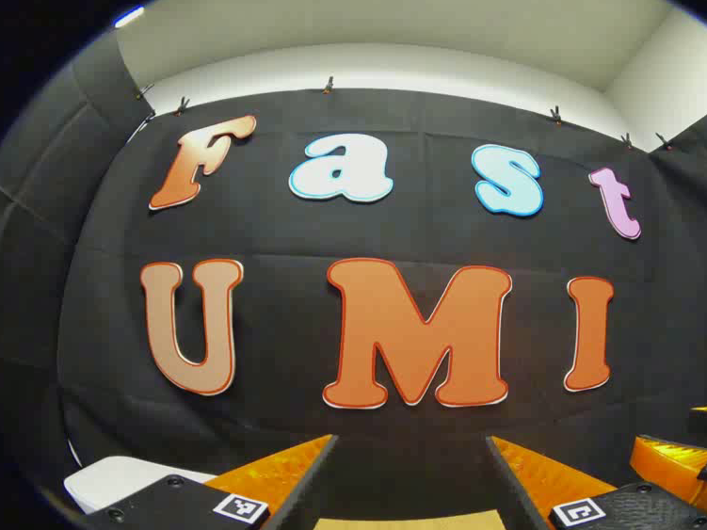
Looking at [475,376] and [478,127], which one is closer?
[475,376]

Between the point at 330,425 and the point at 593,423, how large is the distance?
1.849 feet

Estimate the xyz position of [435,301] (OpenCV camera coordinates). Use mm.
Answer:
(161, 82, 574)

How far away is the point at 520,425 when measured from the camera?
439 mm

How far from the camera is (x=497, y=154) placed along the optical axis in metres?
0.630

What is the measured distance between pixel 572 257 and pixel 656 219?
0.395 meters

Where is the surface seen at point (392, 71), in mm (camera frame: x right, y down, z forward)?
(90, -781, 853)

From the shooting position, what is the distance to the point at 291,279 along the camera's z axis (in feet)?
1.992

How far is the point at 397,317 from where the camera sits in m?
0.564

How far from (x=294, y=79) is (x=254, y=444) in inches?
50.02

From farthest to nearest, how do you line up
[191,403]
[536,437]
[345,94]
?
[345,94] → [191,403] → [536,437]

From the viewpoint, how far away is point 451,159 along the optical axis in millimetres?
672

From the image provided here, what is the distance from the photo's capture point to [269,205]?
668mm

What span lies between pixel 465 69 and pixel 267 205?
0.859 metres

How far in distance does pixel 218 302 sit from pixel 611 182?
3.346 ft

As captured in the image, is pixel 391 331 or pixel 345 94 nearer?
pixel 391 331

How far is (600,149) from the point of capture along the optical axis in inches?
23.66

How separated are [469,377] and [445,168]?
1.748 feet

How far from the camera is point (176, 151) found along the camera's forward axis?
76.5 cm

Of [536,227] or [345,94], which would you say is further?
[345,94]

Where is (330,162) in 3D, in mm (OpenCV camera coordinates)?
(-63, -283, 698)

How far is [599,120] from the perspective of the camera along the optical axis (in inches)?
25.10

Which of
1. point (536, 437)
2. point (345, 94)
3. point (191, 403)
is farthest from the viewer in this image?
point (345, 94)
